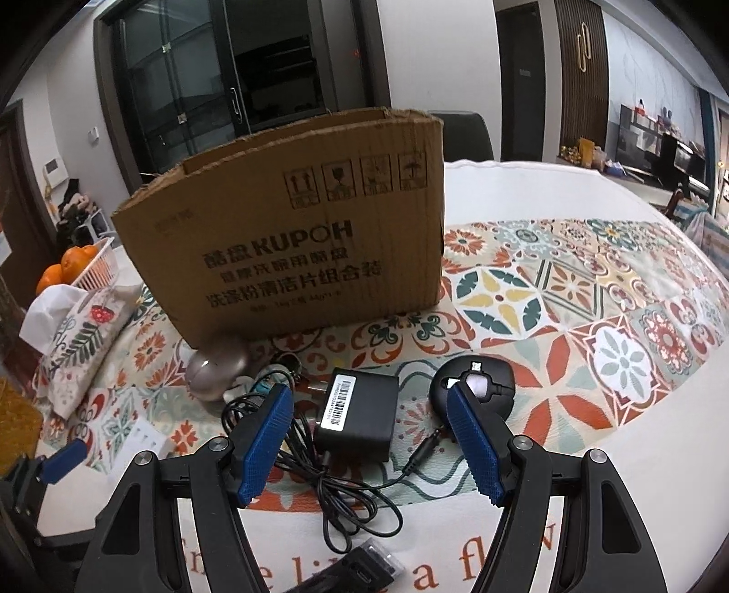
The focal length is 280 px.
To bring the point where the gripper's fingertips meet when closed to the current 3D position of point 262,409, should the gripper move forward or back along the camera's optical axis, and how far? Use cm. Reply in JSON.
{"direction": "back", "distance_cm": 3.6}

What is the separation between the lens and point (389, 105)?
105.7 centimetres

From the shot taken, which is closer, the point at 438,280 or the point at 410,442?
the point at 410,442

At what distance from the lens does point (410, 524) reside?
0.401ft

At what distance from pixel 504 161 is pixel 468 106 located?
241.2 cm

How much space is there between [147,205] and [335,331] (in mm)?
174

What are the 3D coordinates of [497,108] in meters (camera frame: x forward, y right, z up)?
(1.060, 0.670, 1.071)

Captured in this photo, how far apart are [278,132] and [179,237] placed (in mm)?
157

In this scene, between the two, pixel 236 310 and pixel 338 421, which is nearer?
pixel 338 421

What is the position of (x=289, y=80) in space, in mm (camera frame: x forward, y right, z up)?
(2254, -891, 2621)

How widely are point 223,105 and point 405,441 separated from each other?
5.324ft

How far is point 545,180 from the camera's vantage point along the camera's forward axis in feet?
1.473

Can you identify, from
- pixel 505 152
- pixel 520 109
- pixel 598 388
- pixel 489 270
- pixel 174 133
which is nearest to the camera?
pixel 598 388

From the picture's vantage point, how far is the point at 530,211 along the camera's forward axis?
35.2 centimetres

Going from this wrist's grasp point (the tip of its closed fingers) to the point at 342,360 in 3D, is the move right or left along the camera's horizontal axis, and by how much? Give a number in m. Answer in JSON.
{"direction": "left", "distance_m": 0.021}

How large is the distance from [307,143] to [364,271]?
9.5cm

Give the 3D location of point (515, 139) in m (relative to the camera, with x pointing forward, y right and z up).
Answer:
(2.540, 1.746, 2.085)

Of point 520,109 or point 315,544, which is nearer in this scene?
point 315,544

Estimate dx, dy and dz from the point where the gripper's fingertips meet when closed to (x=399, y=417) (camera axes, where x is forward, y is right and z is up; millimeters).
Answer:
(43, 19, -30)

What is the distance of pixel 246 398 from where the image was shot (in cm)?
14.7

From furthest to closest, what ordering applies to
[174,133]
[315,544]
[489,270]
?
[174,133] > [489,270] > [315,544]

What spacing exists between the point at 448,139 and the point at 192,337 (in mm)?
755

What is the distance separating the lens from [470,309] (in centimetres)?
23.0

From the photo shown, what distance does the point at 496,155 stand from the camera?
49.59 inches

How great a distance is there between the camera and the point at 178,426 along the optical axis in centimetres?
17.7

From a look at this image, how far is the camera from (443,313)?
0.754ft

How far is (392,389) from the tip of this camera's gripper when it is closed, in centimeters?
3.1
